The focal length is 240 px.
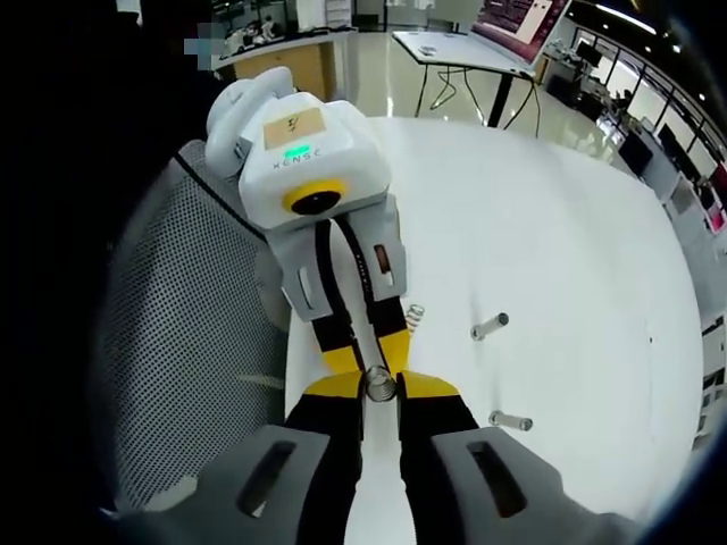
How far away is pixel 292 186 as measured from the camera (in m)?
0.080

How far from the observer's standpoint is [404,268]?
0.149 meters

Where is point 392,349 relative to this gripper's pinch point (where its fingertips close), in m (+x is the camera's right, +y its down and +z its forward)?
(0.009, -0.011, 0.025)

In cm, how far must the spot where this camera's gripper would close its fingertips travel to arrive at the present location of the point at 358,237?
8.4

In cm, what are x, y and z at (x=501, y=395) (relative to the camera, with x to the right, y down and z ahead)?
(13.1, 12.8, 19.5)

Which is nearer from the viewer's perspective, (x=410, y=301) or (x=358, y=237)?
(x=358, y=237)

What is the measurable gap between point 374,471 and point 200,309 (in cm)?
21.2

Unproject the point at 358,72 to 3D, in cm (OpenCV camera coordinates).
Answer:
(-14.5, -208.1, 189.9)

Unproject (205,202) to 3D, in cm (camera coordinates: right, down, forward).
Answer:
(-14.5, -5.8, 16.7)

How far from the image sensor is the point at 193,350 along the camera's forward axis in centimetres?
14.8

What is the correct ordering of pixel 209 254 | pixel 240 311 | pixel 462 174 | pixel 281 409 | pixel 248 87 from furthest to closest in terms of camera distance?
1. pixel 462 174
2. pixel 281 409
3. pixel 240 311
4. pixel 209 254
5. pixel 248 87

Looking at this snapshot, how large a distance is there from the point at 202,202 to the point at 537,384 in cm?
37.5

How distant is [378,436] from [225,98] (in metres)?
0.270

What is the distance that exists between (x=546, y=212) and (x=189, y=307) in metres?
0.466

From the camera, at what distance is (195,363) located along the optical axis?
5.77 inches

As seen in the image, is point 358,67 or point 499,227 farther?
point 358,67

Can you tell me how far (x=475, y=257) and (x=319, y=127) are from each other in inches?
9.52

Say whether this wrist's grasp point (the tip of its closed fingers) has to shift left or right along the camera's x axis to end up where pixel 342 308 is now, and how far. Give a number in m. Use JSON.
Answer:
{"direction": "left", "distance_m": 0.023}

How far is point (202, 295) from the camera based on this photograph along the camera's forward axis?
164 mm

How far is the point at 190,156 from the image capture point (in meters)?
0.141

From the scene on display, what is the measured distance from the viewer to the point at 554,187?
0.331 meters

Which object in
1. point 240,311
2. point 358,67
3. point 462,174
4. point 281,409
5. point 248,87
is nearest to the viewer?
point 248,87

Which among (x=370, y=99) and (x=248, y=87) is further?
(x=370, y=99)

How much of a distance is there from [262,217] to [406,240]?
20.3 centimetres

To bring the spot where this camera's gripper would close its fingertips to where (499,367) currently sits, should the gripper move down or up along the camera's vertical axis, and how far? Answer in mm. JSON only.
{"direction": "down", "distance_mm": 38}

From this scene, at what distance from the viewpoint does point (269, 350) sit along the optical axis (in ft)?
0.762

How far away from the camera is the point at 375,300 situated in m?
0.149
